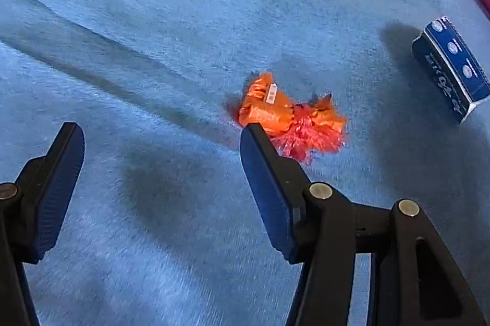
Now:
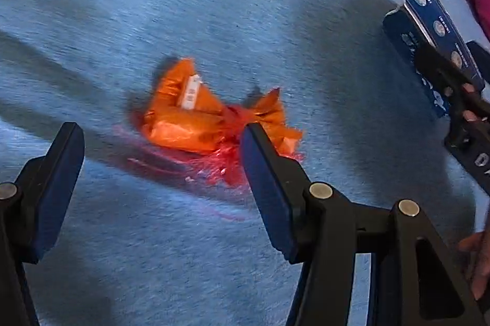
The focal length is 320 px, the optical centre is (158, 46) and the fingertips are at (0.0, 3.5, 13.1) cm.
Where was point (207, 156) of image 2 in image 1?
[285, 134]
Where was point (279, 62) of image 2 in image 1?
[331, 77]
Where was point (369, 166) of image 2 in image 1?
[401, 160]
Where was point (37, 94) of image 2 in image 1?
[167, 93]
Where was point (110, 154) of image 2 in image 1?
[216, 136]
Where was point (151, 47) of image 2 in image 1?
[242, 65]
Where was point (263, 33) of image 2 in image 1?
[319, 57]
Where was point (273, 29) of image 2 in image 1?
[326, 54]
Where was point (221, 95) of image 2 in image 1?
[292, 98]
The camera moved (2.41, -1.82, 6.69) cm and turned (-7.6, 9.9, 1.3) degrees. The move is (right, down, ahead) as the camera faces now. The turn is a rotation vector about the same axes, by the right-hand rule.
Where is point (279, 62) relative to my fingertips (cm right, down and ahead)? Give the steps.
Same point in image 1: (331, 77)
Lens distortion: too large to triangulate
Depth: about 17.1 cm
Right of the camera: about 6.8 cm
Down from the camera: about 0.9 cm
From the fingertips = (right, down, depth) - fingertips = (6.8, 0.9, 17.1) - (0.0, 3.5, 13.1) = (6.8, -2.6, 4.0) cm
Between the fingers? no
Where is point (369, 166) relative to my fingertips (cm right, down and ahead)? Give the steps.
Same point in image 1: (401, 160)
Lens distortion: significant, but it mostly cancels in the depth
Without the rotation = (401, 160) rotated by (7.6, -9.9, -1.3) degrees = (319, 101)
Disparity in y = 101 - 166 = -65 px
Pixels from centre = 101 - 46 = 55 px
Depth = (focal length * move down - pixels from centre * move ahead) / disparity = (320 * (-1.82) - 55 * 6.69) / (-65) = (-582.4 - 367.95) / (-65) = -950.35 / (-65) = 14.6 cm
Right of the camera: about 12.2 cm
Down from the camera: about 7.0 cm
From the fingertips = (right, down, depth) - fingertips = (12.2, 7.0, 14.6) - (0.0, 3.5, 13.1) = (12.2, 3.5, 1.5) cm
Between the fingers? no
